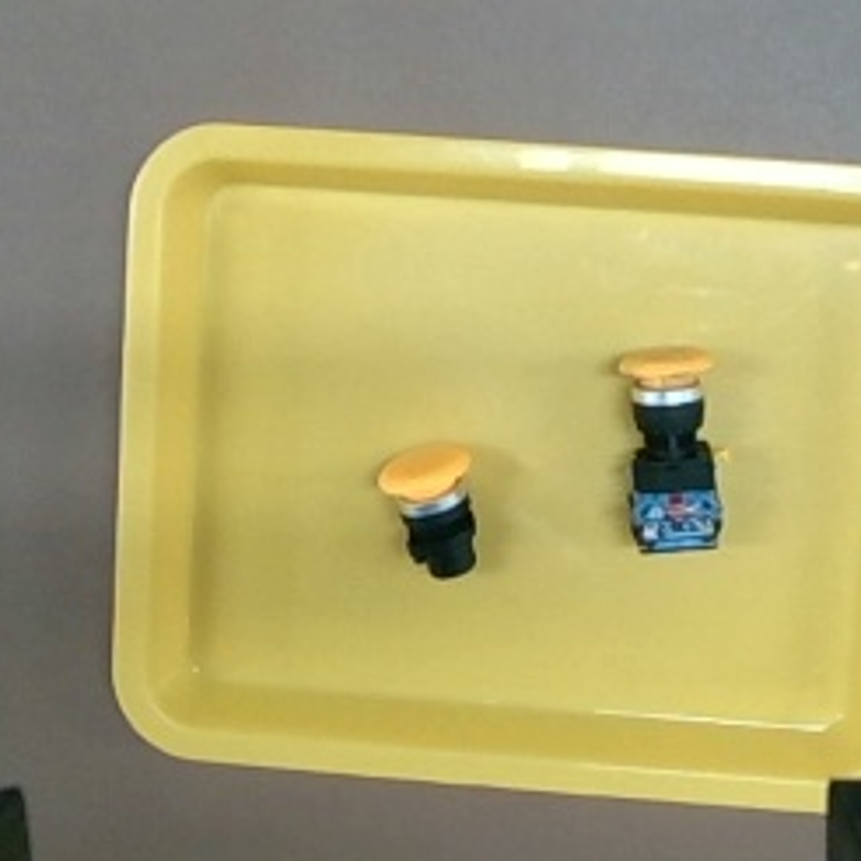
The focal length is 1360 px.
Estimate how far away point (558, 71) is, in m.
0.557
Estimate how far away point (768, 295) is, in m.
0.561
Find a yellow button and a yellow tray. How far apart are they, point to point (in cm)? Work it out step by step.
Yellow button: at (421, 474), depth ≈ 54.6 cm
Yellow tray: at (351, 299), depth ≈ 57.1 cm
Difference in the image plane ≈ 7.7 cm
Depth difference = 57.1 - 54.6 = 2.5 cm
Total distance = √(difference in the image plane² + depth difference²) = √(7.7² + 2.5²) = 8.1 cm
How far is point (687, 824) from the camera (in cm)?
58.1
